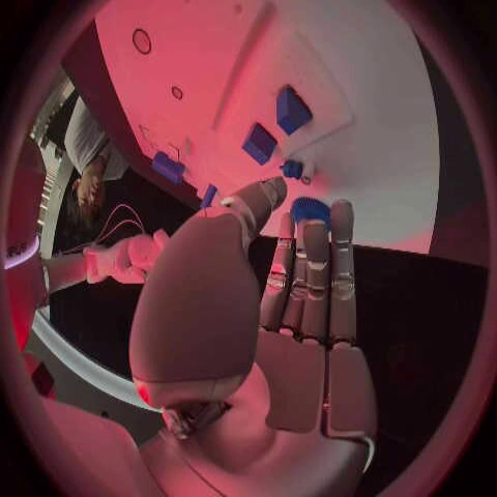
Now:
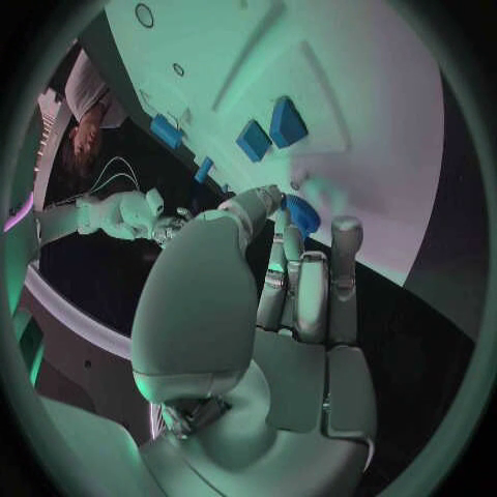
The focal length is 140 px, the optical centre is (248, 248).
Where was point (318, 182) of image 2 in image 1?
[327, 169]
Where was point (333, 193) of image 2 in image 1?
[345, 176]
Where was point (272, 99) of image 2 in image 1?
[274, 93]
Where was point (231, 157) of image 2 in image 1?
[235, 177]
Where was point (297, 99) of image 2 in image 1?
[298, 84]
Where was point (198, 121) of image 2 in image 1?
[198, 147]
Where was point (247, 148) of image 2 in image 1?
[254, 150]
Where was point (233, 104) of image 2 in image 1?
[234, 113]
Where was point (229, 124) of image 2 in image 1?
[231, 139]
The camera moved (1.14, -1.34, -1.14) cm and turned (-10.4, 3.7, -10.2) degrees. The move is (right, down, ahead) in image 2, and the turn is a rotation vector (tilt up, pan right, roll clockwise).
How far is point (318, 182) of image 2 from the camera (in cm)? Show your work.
In image 1: (327, 169)
Lens distortion: too large to triangulate
Estimated depth ≈ 10.8 cm
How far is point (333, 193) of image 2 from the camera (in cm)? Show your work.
In image 1: (345, 176)
Lens distortion: too large to triangulate
Estimated depth ≈ 10.3 cm
